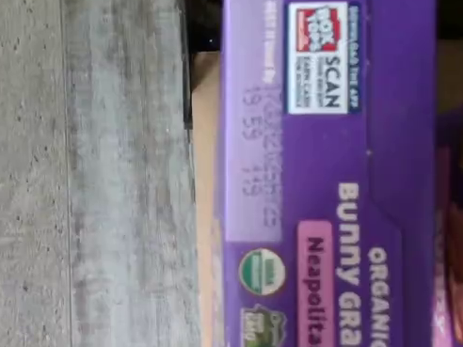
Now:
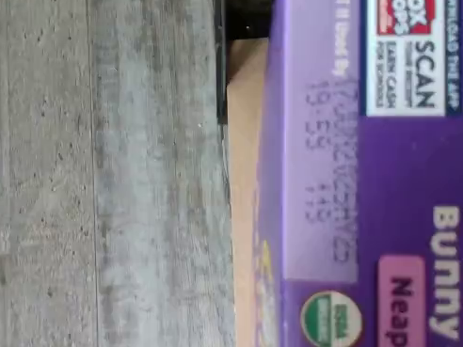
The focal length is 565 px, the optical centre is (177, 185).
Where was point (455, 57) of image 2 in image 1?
[355, 69]
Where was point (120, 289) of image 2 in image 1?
[93, 283]
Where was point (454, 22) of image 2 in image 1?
[354, 41]
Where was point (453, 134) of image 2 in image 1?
[353, 128]
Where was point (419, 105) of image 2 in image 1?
[327, 105]
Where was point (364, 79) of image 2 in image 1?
[286, 85]
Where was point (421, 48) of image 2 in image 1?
[329, 62]
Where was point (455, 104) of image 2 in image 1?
[355, 105]
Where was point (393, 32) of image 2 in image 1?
[308, 49]
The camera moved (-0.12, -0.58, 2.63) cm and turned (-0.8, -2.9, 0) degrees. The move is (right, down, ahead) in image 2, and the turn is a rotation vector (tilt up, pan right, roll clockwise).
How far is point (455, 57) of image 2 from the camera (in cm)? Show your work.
Match in image 1: (355, 69)
Lens distortion: small
Without the rotation = (355, 69) rotated by (0.8, 2.9, 0) degrees = (388, 59)
Disparity in x = 388 − 455 = -67 px
Pixels from centre = 388 − 177 = 211 px
Depth = (focal length × move right − pixels from centre × move ahead) / disparity = (565 × (-0.12) − 211 × 2.63) / (-67) = (-67.8 − 554.93) / (-67) = -622.73 / (-67) = 9.3 cm
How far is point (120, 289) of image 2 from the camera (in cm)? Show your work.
Match in image 1: (93, 283)
Lens distortion: small
Without the rotation = (93, 283) rotated by (0.8, 2.9, 0) degrees = (122, 274)
Disparity in y = 274 − 289 = -15 px
Pixels from centre = 274 − 185 = 89 px
Depth = (focal length × move down − pixels from centre × move ahead) / disparity = (565 × (-0.58) − 89 × 2.63) / (-15) = (-327.7 − 234.07) / (-15) = -561.77 / (-15) = 37.5 cm
